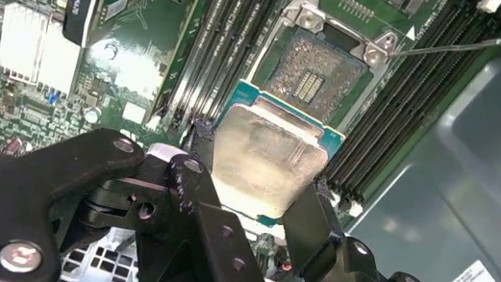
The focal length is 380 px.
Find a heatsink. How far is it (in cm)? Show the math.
Pixel: (35, 54)
Opposite edges: (1, 37), (79, 59)
Size in the image = sqrt((79 - 1)**2 + (59 - 37)**2) = 81 px
Actual size ~ 4.5 cm
Depth = focal length * actual size / size in the image = 380 * 4.5 / 81 = 21.1 cm
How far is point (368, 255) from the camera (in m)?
0.118
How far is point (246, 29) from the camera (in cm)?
22.4
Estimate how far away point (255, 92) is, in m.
0.137
